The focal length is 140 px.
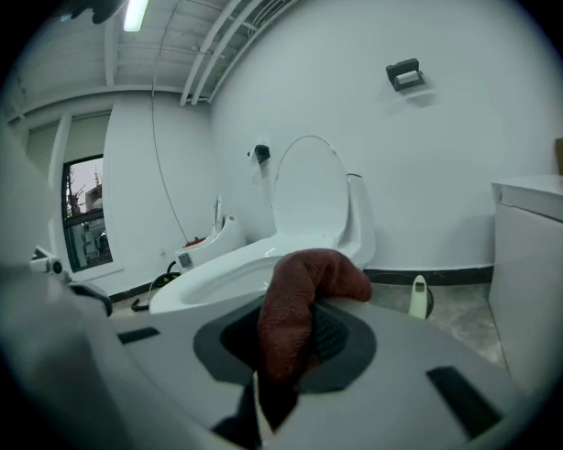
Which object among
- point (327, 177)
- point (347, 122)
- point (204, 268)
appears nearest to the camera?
point (204, 268)

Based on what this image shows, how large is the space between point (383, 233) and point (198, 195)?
2.05 meters

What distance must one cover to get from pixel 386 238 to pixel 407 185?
294 millimetres

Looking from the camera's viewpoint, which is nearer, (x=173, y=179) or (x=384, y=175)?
(x=384, y=175)

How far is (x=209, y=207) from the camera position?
1.80 meters

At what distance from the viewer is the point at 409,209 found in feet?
1.69

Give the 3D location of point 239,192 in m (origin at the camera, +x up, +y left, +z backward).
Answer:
(0.381, 0.484, -1.540)

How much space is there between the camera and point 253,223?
1479 mm

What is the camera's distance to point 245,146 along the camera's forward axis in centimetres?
129.7

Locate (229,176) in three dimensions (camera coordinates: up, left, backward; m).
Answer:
(0.611, 0.657, -1.633)

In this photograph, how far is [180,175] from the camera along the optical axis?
61.33 inches

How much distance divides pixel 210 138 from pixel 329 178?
2221 mm

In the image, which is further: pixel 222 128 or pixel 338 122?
pixel 222 128

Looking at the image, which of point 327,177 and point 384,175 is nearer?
point 327,177

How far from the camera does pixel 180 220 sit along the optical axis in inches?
60.97

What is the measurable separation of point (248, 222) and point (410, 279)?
1.51 metres

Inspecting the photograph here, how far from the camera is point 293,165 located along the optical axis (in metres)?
0.56

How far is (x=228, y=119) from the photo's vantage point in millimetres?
1425

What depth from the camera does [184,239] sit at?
5.151ft

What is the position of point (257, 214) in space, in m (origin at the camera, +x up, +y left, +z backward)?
(0.112, 0.249, -1.397)

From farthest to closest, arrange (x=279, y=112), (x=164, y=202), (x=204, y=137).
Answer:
(x=204, y=137) → (x=164, y=202) → (x=279, y=112)

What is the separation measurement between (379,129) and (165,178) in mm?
2187

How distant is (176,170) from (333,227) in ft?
6.73
